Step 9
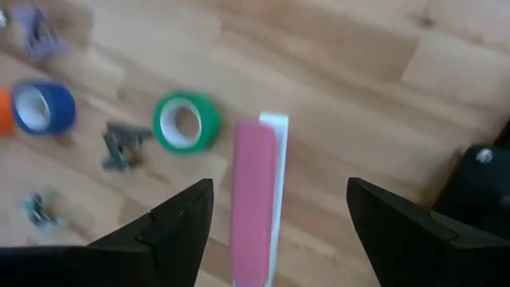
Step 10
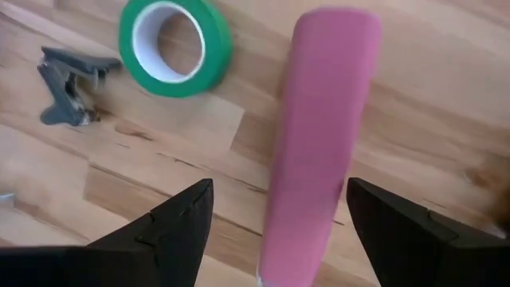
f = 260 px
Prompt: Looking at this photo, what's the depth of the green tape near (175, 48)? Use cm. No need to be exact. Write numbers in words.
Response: Seventeen centimetres.

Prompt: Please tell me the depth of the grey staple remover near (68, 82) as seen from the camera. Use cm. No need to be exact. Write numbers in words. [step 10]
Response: Eighteen centimetres.

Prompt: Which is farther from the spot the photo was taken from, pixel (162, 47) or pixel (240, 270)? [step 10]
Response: Pixel (240, 270).

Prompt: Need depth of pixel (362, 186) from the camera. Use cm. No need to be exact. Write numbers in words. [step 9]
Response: Ten centimetres.

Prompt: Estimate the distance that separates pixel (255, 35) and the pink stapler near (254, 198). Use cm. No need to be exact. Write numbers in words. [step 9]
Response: Fifteen centimetres.

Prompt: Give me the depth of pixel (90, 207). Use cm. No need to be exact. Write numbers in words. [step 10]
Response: Twenty-two centimetres.

